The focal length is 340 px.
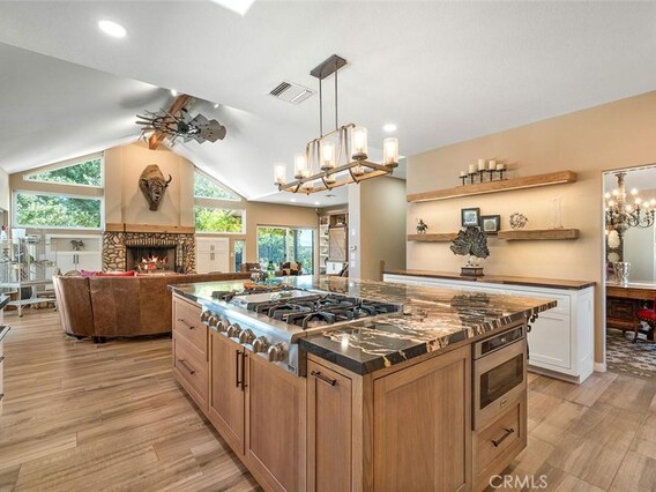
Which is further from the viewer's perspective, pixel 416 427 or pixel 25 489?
pixel 25 489

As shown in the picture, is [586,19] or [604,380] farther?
[604,380]

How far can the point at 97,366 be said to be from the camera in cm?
367

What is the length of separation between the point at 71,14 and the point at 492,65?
295 centimetres

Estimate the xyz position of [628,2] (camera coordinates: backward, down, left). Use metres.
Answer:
(-1.92, -1.45, -1.80)

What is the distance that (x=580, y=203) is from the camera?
341cm

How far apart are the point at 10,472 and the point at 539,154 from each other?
5.08 m

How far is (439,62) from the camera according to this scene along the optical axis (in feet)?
8.60

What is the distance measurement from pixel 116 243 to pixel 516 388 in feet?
29.2

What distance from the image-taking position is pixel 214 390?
2185mm

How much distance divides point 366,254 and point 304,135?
7.80 feet

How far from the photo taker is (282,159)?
7008 millimetres

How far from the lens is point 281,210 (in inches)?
424

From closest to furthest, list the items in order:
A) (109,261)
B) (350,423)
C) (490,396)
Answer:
(350,423), (490,396), (109,261)

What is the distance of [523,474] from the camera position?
1.82 m

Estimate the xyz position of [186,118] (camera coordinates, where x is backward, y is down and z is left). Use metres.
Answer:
(-5.72, -2.13, 2.35)

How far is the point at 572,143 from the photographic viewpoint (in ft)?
11.2

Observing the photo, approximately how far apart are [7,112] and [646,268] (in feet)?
36.0

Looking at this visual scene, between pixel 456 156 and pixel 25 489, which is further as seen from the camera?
pixel 456 156

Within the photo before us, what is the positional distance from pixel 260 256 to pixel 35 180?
551 centimetres

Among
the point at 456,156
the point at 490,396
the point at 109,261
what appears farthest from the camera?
the point at 109,261

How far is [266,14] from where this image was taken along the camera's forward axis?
211 cm

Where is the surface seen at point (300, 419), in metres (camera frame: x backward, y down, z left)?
(-1.32, 0.68, 0.10)
